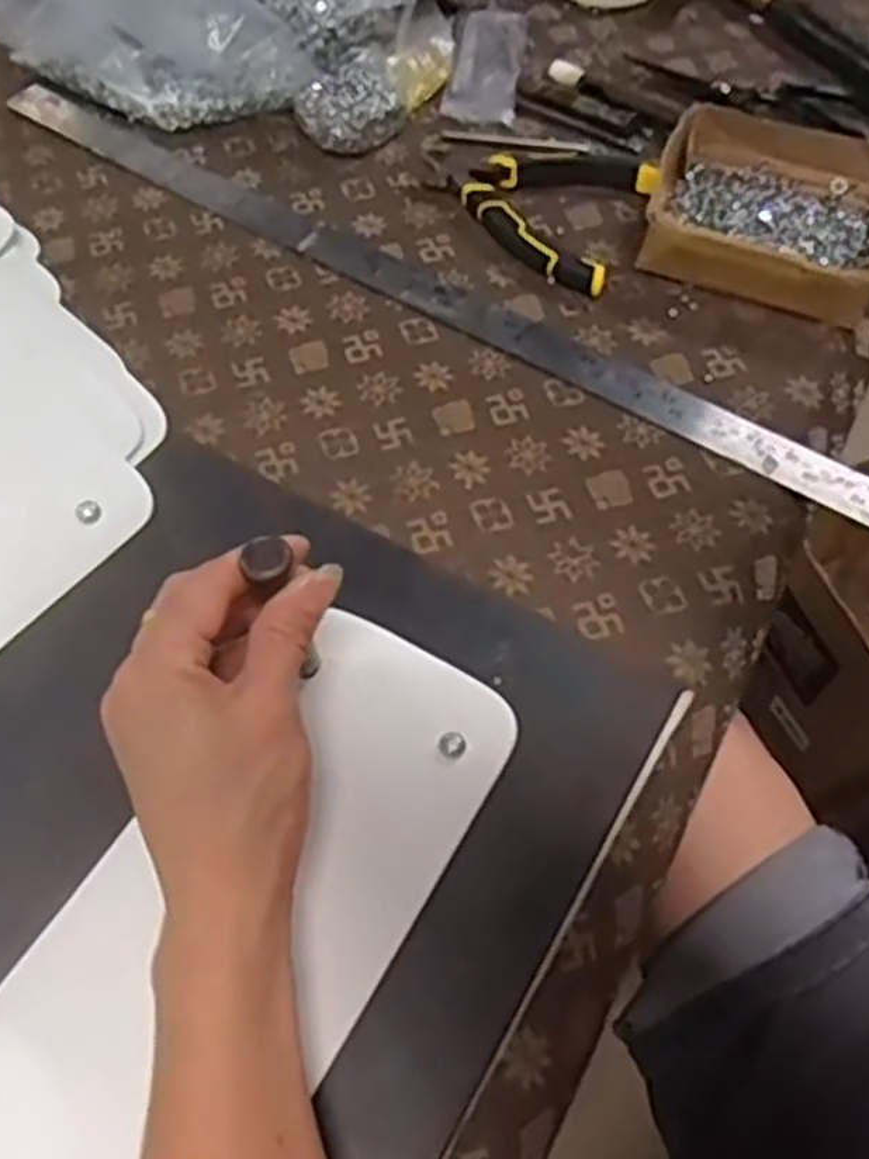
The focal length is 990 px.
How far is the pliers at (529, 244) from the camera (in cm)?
62.3
